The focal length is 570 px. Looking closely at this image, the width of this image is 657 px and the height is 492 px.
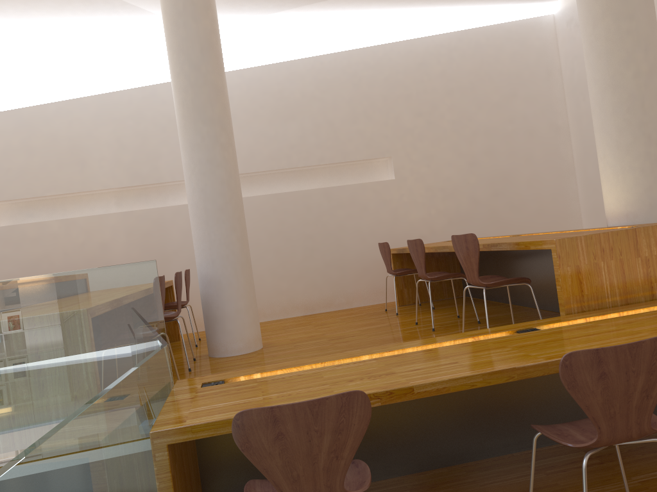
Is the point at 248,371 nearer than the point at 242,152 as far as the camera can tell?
Yes

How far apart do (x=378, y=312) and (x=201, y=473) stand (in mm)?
3394

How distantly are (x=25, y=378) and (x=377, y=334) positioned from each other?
261cm

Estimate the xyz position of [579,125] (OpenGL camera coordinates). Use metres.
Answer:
(2.93, 1.40, -6.63)

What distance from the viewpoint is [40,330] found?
94.8 inches

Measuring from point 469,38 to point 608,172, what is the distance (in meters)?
3.67

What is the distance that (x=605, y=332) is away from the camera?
2.30 m

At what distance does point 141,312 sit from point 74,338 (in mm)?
293

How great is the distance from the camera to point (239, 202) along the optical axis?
444 cm

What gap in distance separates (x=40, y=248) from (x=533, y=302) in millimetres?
4840

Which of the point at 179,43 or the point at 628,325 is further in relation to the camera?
the point at 179,43

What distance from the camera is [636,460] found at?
2468 mm

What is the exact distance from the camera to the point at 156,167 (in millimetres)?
6088

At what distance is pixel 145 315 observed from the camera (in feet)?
8.21

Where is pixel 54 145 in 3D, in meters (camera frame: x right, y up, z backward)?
(-2.85, 1.05, -5.93)

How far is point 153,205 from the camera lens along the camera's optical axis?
6.29 m

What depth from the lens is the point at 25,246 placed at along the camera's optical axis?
231 inches

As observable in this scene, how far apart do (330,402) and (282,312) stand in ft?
15.5

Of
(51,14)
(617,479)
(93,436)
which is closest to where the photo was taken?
(93,436)

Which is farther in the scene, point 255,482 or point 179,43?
point 179,43

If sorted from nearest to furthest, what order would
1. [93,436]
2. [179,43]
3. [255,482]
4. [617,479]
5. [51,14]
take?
[93,436] → [255,482] → [617,479] → [179,43] → [51,14]

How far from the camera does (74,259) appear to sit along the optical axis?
19.5 feet

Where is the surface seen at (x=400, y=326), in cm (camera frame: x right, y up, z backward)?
(58, -66, -463)
